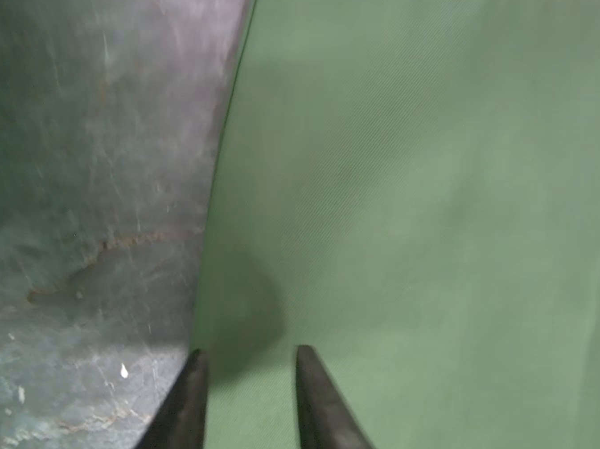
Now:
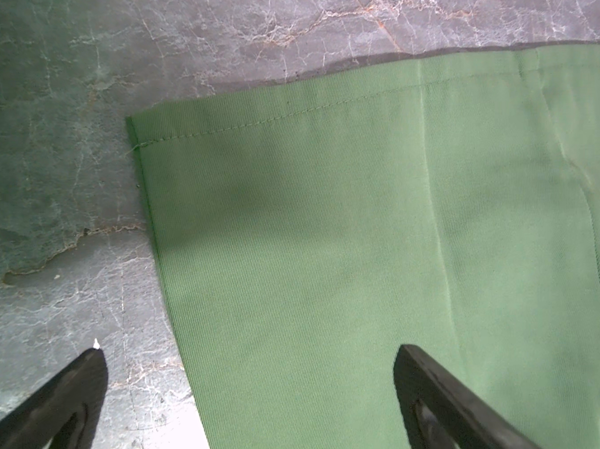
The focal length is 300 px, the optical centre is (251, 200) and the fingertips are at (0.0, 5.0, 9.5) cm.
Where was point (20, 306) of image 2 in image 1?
[46, 327]
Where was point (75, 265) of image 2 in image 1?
[97, 283]
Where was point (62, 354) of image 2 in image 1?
[90, 381]
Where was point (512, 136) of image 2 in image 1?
out of view
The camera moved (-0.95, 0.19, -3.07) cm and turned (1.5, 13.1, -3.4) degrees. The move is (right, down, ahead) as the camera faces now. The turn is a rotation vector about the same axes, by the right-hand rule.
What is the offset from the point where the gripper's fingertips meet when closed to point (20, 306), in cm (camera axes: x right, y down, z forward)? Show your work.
In image 1: (46, 327)
Lens distortion: small
Corrected for the turn = (46, 327) rotated by (-1.5, -13.1, 3.4) degrees = (-90, 349)
Parallax in x = -90 - 20 = -110 px
Pixels from centre = -90 - 251 = -341 px
Depth = (focal length · move right - pixels from centre · move ahead) / parallax = (300 · (-0.95) - (-341) · (-3.07)) / (-110) = (-285 - 1046.87) / (-110) = -1331.87 / (-110) = 12.1 cm
Right of the camera ≈ -9.3 cm
Down from the camera ≈ 4.1 cm
Offset = (right, down, depth) - fingertips = (-9.3, 4.1, 12.1) - (0.0, 5.0, 9.5) = (-9.3, -0.9, 2.6) cm
Between the fingers? no
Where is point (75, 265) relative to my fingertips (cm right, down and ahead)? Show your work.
In image 1: (97, 283)
Lens distortion: small
Corrected for the turn = (97, 283) rotated by (-1.5, -13.1, 3.4) degrees = (-11, 293)
Parallax in x = -11 - 75 = -86 px
Pixels from centre = -11 - 251 = -262 px
Depth = (focal length · move right - pixels from centre · move ahead) / parallax = (300 · (-0.95) - (-262) · (-3.07)) / (-86) = (-285 - 804.34) / (-86) = -1089.34 / (-86) = 12.7 cm
Right of the camera ≈ -7.5 cm
Down from the camera ≈ 2.6 cm
Offset = (right, down, depth) - fingertips = (-7.5, 2.6, 12.7) - (0.0, 5.0, 9.5) = (-7.5, -2.4, 3.2) cm
Between the fingers? no
